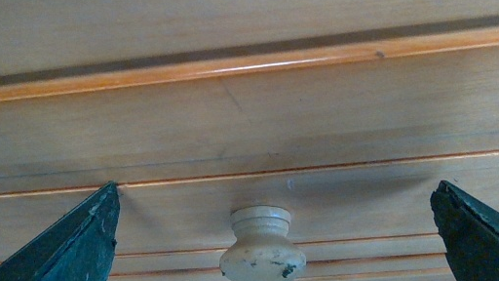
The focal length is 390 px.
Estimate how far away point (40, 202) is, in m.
0.10
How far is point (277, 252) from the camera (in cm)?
10.4
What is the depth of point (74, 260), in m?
0.07
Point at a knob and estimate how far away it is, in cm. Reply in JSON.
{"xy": [260, 246], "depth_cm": 10.4}
